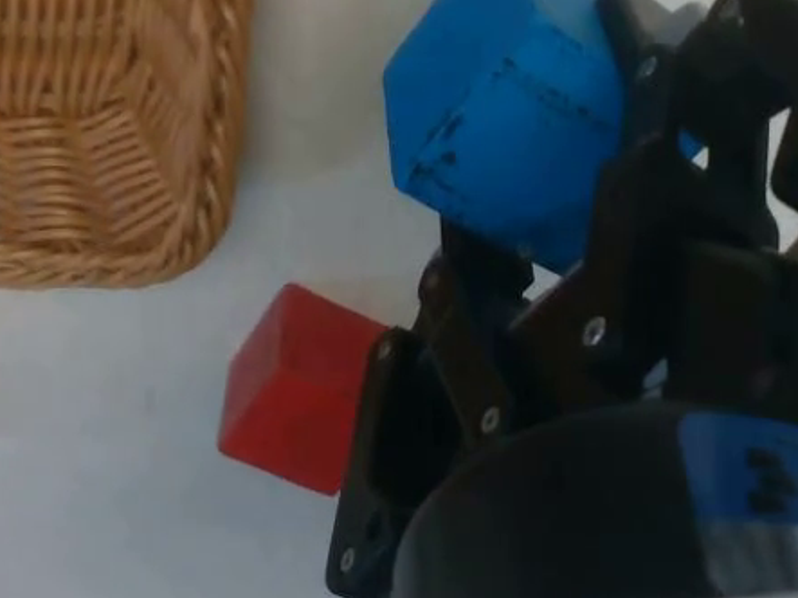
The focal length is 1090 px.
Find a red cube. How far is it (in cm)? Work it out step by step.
Location: (301, 366)
Edge pixels: (273, 473), (321, 298)
Size in pixels = sqrt((321 - 273)^2 + (473 - 298)^2) = 181 px
Actual size ≈ 6.6 cm
Depth = focal length * actual size / size in pixels = 1090 * 6.6 / 181 = 39.7 cm
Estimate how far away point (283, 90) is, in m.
0.365
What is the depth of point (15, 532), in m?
0.486
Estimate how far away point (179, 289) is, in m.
0.411
